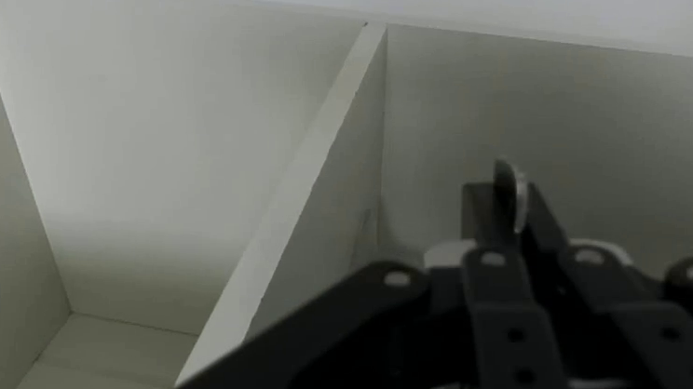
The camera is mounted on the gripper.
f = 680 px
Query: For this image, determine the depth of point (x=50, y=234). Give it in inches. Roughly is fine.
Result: About 20 inches
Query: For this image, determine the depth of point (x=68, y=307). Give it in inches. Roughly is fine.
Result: About 22 inches
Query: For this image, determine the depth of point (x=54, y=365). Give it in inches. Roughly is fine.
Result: About 21 inches
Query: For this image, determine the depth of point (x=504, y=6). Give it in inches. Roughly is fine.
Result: About 20 inches
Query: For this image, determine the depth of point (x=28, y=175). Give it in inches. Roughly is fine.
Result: About 19 inches
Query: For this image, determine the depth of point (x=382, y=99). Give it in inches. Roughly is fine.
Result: About 15 inches
